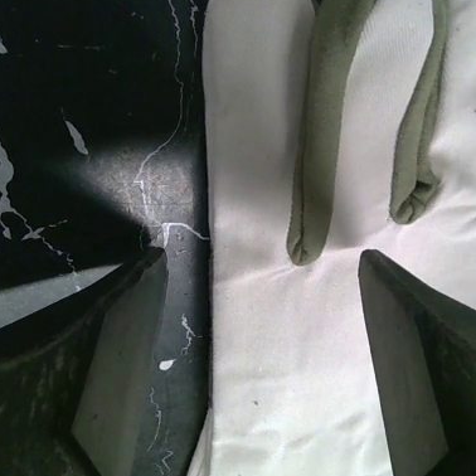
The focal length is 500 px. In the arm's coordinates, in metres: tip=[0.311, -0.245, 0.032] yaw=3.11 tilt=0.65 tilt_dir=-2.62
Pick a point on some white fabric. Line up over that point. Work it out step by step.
White fabric: at (295, 425)
Spot straight below the gripper: (257, 253)
Offset right in the image ≈ 0.014 m
Offset up in the image ≈ -0.092 m
Image right, in the arm's axes = (cos(yaw), sin(yaw)) = (cos(3.11), sin(3.11)) = (-1.000, 0.032)
Image up, in the arm's axes = (-sin(yaw), cos(yaw)) = (-0.032, -1.000)
Move = offset right × image right + offset up × image up = 0.014 × (-1.000, 0.032) + (-0.092) × (-0.032, -1.000) = (-0.011, 0.092) m
Goal = tip + move = (0.311, -0.245) + (-0.011, 0.092) = (0.300, -0.153) m
Distance to move = √((-0.011)² + 0.092²) = 0.093 m
Lined up already (within 0.02 m)? 0.093 ≥ 0.02, so no
